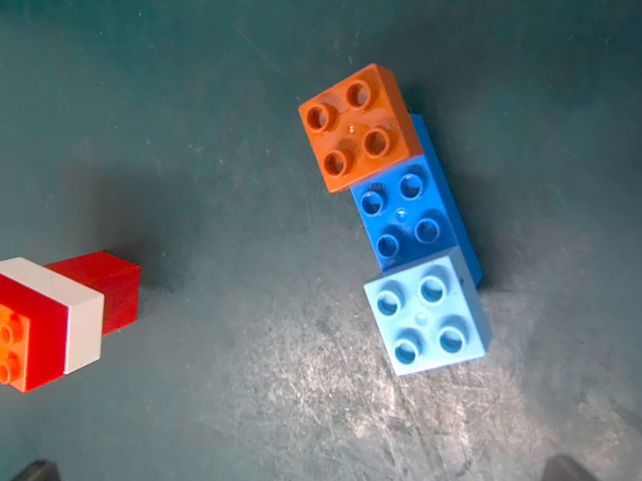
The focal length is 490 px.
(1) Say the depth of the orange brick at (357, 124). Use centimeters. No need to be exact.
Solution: Approx. 17 centimeters.
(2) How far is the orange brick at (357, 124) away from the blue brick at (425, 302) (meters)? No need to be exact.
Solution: Approx. 0.06 meters.
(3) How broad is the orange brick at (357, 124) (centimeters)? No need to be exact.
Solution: Approx. 3 centimeters.
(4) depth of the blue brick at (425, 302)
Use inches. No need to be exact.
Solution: Approx. 6 inches.
